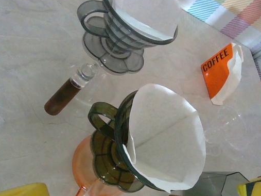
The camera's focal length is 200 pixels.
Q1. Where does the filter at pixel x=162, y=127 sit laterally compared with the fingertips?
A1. 0.016 meters right

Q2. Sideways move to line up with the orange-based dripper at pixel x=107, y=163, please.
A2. 0.048 meters left

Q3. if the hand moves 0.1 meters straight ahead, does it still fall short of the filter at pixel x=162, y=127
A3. Yes

